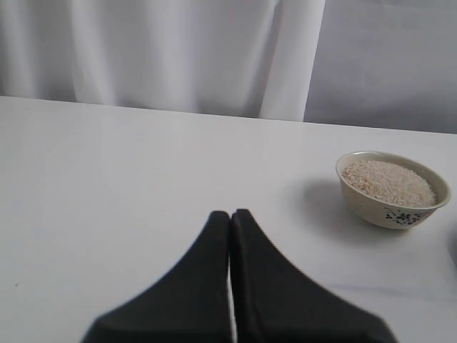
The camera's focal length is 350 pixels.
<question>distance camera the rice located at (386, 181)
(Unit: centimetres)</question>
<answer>42.9 cm</answer>
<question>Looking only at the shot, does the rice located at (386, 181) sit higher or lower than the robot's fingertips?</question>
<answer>higher</answer>
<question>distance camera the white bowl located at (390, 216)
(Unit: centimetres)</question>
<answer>38.2 cm</answer>
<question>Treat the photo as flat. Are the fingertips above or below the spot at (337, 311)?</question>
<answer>above</answer>
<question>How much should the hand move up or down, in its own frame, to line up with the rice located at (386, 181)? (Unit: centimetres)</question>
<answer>down by 10.8 cm</answer>
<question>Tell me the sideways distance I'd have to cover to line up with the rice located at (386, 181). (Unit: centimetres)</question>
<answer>right by 19.1 cm</answer>
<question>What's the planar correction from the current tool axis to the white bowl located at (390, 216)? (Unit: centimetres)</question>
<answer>right by 17.5 cm, down by 12.3 cm</answer>
